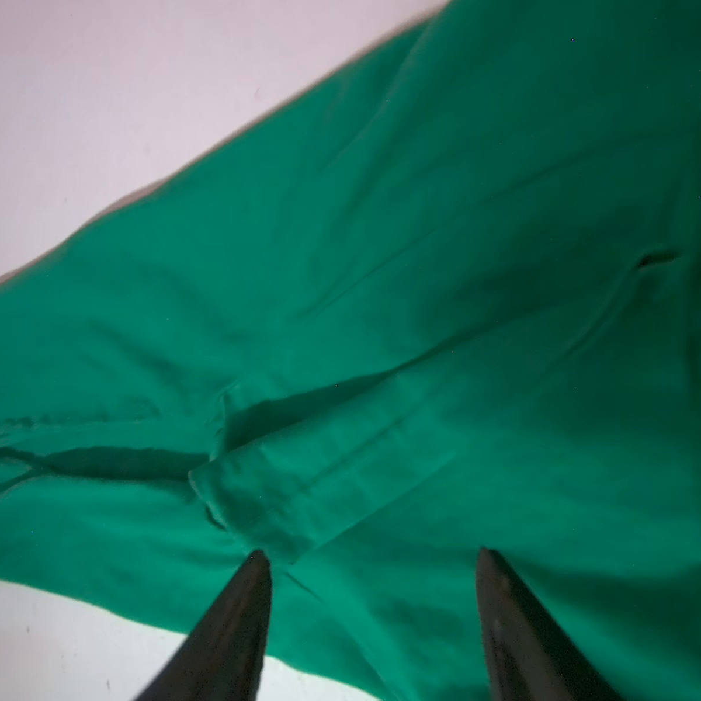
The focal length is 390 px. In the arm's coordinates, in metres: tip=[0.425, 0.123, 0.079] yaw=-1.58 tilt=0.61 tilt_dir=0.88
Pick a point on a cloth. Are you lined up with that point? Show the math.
Cloth: pixel (513, 308)
Going straight down, the gripper lands at: (442, 479)
Error right in the picture ≈ 0.022 m
Error up in the picture ≈ 0.059 m
Picture right, in the arm's axes = (cos(yaw), sin(yaw)) = (cos(-1.58), sin(-1.58)) = (-0.009, -1.000)
Picture up, in the arm's axes = (-sin(yaw), cos(yaw)) = (1.000, -0.009)
Move = error right · picture right + error up · picture up = 0.022 · (-0.009, -1.000) + 0.059 · (1.000, -0.009) = (0.059, -0.023) m
New position = tip + move = (0.425, 0.123) + (0.059, -0.023) = (0.484, 0.100) m
Length of the move = √(0.059² + (-0.023)²) = 0.063 m
Lined up (within 0.02 m)? 0.063 ≥ 0.02, so no
